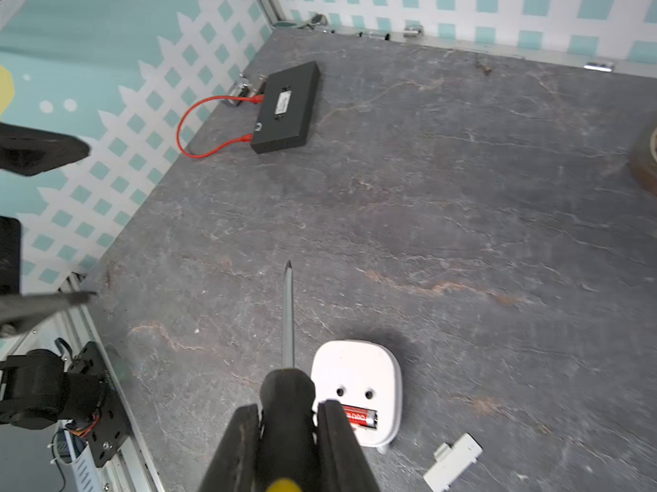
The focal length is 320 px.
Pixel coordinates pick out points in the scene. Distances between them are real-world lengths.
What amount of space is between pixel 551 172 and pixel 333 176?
262 mm

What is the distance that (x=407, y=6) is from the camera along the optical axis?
55.6cm

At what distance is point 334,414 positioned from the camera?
75mm

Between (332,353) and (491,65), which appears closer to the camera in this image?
(332,353)

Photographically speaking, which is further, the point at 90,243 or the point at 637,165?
the point at 90,243

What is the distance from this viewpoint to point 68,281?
0.646m

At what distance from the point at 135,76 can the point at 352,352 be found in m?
0.638

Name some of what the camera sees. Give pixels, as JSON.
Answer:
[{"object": "screwdriver", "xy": [287, 308]}]

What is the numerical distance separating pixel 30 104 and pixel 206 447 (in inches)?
23.65

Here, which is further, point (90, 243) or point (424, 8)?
point (90, 243)

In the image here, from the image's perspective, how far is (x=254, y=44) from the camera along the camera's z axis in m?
0.759

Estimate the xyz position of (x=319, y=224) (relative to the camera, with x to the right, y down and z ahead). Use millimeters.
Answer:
(-17, -30, 472)

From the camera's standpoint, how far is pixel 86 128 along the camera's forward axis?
56.6cm

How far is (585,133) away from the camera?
1.303ft

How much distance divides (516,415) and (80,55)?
78.8 centimetres

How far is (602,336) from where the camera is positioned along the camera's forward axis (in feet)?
1.050

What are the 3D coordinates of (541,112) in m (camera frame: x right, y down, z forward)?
(0.252, -0.150, 0.425)

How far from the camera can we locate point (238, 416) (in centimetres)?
7.3
